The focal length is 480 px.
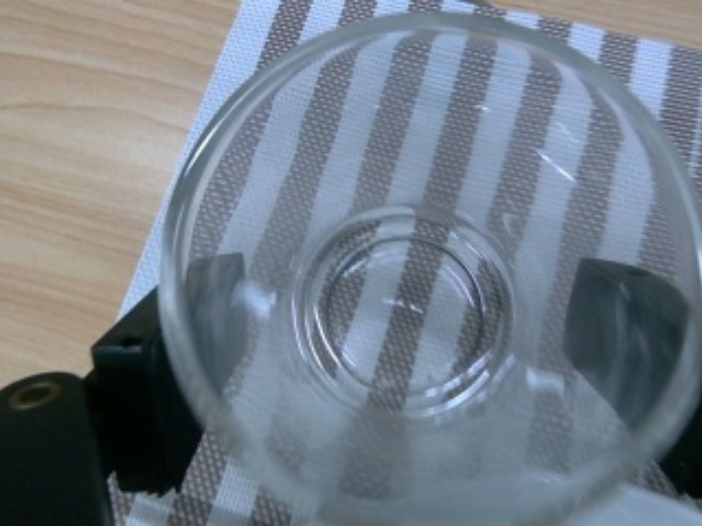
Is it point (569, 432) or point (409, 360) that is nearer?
point (569, 432)

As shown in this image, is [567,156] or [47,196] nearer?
[567,156]

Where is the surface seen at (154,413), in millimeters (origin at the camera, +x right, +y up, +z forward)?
(-29, -22, 70)

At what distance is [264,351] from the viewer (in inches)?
4.91

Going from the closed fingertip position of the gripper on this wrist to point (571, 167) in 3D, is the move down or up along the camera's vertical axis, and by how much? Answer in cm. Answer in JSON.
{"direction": "up", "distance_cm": 3.5}

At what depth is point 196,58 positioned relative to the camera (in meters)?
0.174

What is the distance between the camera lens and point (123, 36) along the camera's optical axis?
0.177 meters

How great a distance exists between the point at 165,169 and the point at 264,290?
0.066 metres

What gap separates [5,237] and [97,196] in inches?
1.33

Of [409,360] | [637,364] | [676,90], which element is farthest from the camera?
[676,90]

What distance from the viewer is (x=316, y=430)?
0.116 m

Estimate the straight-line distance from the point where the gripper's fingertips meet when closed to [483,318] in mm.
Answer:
37

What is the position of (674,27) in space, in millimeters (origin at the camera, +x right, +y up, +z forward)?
(112, 82, 162)

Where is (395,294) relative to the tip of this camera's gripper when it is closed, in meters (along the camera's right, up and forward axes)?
(0.003, -0.003, 0.029)

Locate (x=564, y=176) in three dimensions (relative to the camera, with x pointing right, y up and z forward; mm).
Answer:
(64, 26, 141)

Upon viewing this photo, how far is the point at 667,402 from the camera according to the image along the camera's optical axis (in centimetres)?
7.1

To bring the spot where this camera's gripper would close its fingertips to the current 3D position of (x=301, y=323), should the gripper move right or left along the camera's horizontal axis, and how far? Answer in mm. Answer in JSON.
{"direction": "left", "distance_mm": 25}

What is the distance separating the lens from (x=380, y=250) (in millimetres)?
146

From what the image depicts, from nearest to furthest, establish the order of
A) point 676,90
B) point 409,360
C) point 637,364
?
point 637,364
point 409,360
point 676,90

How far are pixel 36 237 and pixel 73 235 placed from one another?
0.52 inches

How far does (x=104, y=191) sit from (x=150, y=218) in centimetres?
2.0

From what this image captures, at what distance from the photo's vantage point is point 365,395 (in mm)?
129

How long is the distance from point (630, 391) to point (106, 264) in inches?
5.98

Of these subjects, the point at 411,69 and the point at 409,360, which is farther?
the point at 411,69

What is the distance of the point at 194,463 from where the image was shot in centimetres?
14.0

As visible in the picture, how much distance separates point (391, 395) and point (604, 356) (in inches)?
2.18

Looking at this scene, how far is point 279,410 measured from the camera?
0.118 meters
